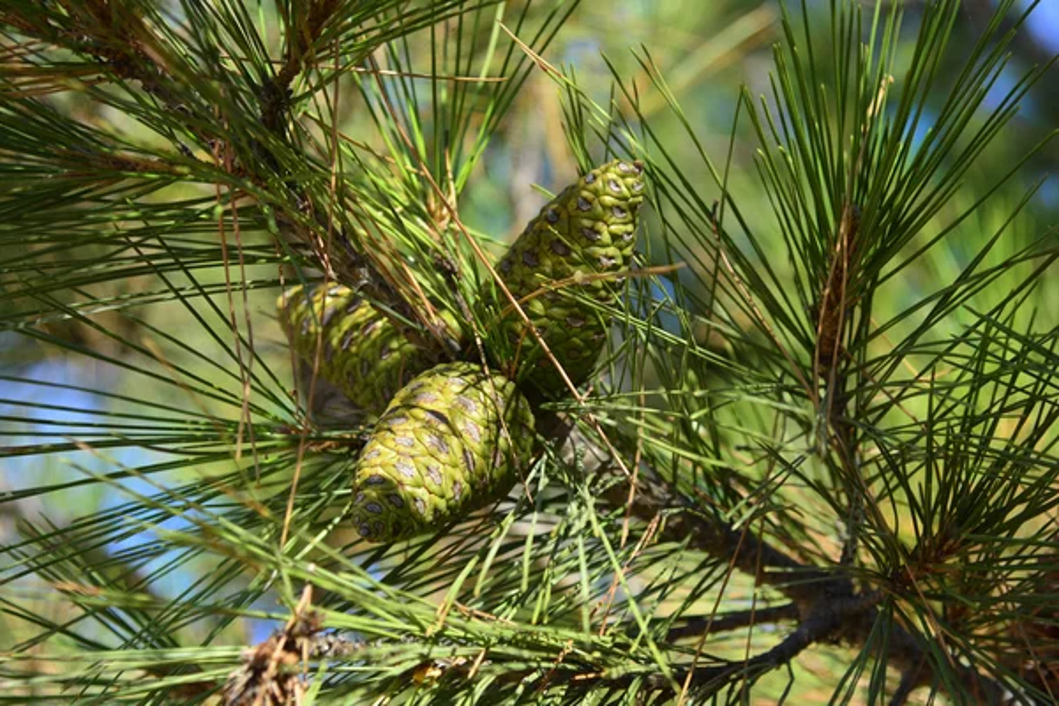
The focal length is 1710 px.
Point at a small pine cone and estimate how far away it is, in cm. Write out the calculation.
Location: (572, 255)
Opposite edges: (535, 385), (613, 161)
Span in pixels = √((613 - 535)² + (385 - 161)²) = 237 px
Actual span ≈ 8.0 cm
Depth = focal length × actual span / span in pixels = 1710 × 8.0 / 237 = 57.7 cm
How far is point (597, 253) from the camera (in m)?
0.570
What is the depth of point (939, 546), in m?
0.596
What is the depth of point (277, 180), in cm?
55.3
